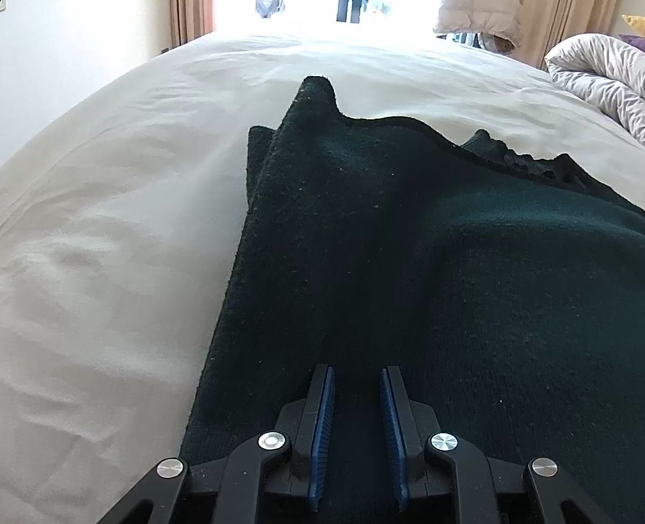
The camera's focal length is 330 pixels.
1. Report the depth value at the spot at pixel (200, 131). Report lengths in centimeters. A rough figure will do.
27 cm
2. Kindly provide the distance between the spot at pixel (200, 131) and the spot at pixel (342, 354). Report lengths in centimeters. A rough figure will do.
24 cm
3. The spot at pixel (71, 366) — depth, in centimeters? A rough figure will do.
11 cm
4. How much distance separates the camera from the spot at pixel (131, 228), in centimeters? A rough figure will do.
17 cm
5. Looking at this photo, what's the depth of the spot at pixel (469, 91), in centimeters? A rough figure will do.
44 cm
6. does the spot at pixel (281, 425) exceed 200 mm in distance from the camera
no
